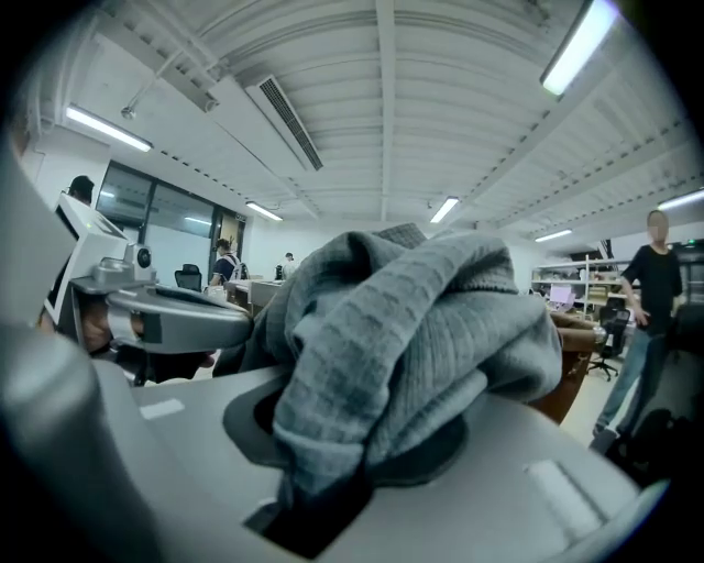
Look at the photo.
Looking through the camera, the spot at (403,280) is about 6 cm away.
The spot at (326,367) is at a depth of 5 cm.
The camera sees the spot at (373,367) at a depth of 5 cm.
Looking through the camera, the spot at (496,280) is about 7 cm away.
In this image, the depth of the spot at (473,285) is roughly 7 cm.
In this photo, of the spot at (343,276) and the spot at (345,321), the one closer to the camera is the spot at (345,321).
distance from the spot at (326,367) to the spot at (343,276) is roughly 5 cm
